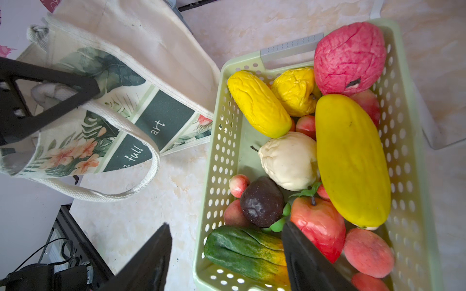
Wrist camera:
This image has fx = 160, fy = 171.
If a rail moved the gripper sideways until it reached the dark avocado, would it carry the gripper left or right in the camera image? right
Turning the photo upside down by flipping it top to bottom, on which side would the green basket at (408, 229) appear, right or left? right
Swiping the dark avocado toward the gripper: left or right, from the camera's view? left
